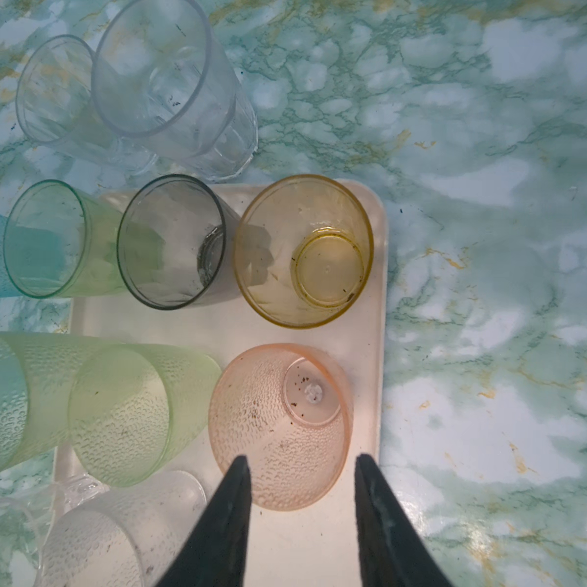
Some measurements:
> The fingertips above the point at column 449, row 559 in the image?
yes
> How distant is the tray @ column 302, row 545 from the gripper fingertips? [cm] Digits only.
18.0
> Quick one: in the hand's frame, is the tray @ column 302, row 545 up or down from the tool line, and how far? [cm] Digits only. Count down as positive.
16.8
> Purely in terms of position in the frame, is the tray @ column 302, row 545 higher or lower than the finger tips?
lower
